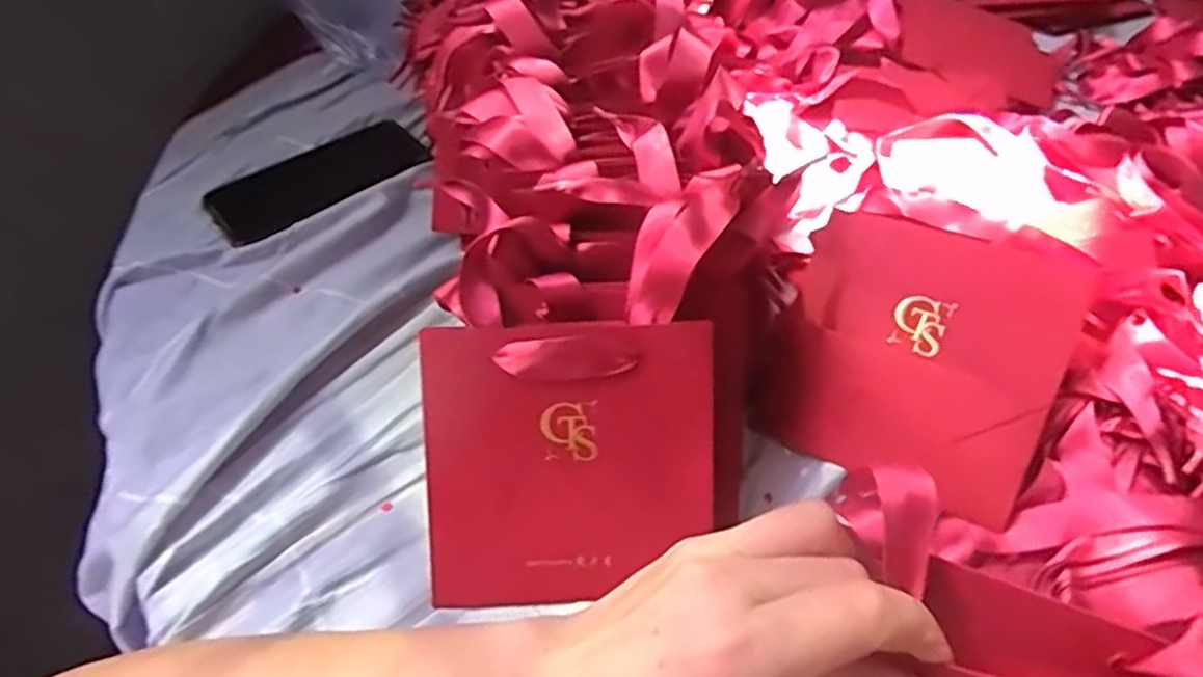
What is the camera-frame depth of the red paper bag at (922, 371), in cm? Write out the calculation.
Opposite edges: (796, 277), (1061, 382)
True span parallel to the image plane ≈ 15.6 cm
Span in pixels = sqrt((1061 - 796)^2 + (382 - 277)^2) = 285 px
Focal length ≈ 720 px
Distance from the camera = focal length * true span / span in pixels = 720 * 15.6 / 285 = 39.4 cm
